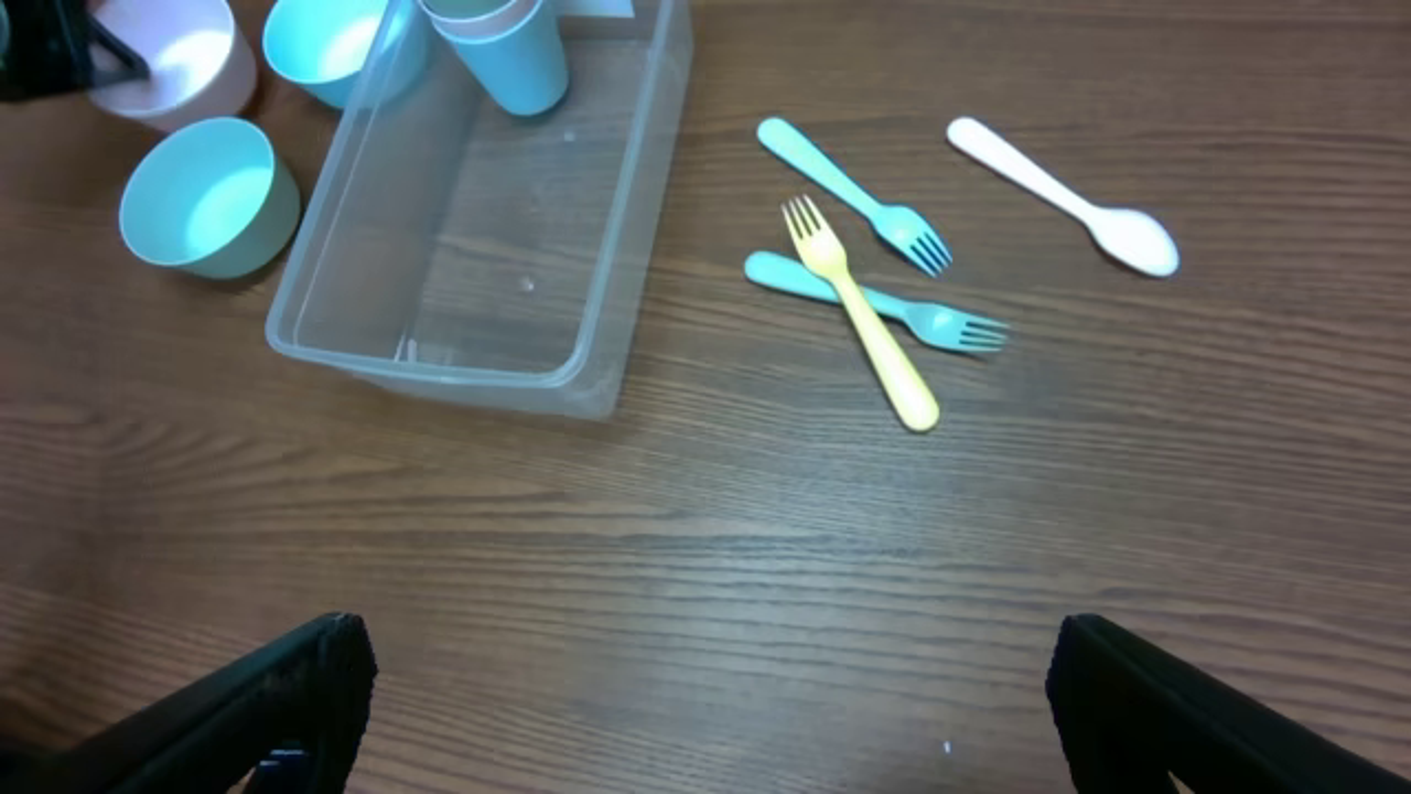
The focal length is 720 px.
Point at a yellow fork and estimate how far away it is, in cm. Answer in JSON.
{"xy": [816, 241], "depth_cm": 43.9}
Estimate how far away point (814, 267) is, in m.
0.436
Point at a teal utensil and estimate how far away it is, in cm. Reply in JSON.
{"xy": [957, 331], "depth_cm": 41.5}
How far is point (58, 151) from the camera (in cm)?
60.4
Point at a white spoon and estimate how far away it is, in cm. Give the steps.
Pixel: (1125, 230)
Edges: (956, 119), (1176, 266)
Size in pixels = √((1176 - 956)² + (266 - 119)²) = 265 px
Actual size ≈ 15.7 cm
Depth = focal length · actual size / size in pixels = 720 · 15.7 / 265 = 42.7 cm
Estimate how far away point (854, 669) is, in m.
0.372
